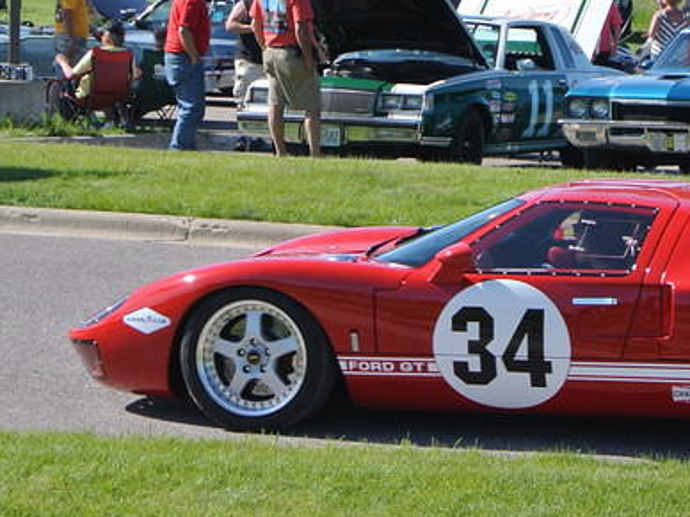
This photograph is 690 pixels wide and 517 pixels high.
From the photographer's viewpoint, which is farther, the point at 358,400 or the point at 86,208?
the point at 86,208

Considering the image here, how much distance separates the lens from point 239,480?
6793 millimetres

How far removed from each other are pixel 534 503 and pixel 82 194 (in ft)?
29.2

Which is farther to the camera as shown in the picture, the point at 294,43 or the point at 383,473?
the point at 294,43

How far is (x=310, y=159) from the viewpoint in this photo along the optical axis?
16.5 m

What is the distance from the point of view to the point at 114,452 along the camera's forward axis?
7256mm

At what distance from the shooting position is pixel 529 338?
7.81 m

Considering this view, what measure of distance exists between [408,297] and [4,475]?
1.90m

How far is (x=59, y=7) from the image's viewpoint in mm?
21967

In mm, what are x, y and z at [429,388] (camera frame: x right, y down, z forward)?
(353, 541, 7984)

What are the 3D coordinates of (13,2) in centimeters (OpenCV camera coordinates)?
(-347, -269, 2016)

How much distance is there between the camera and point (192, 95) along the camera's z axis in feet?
59.2

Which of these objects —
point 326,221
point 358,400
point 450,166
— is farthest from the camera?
point 450,166

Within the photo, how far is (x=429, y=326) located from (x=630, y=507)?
69.0 inches

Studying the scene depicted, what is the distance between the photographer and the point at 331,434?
8162 millimetres

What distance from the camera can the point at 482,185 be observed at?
15.0m

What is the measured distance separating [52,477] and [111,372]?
1600mm

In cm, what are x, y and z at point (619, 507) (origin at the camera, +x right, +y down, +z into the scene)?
(92, 83, 636)

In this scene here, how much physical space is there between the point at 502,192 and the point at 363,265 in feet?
22.0

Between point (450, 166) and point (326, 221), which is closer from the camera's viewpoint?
point (326, 221)

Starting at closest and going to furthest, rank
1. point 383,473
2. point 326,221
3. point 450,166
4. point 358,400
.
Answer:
point 383,473 → point 358,400 → point 326,221 → point 450,166

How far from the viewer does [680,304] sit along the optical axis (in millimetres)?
7597

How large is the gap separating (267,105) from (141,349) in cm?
953
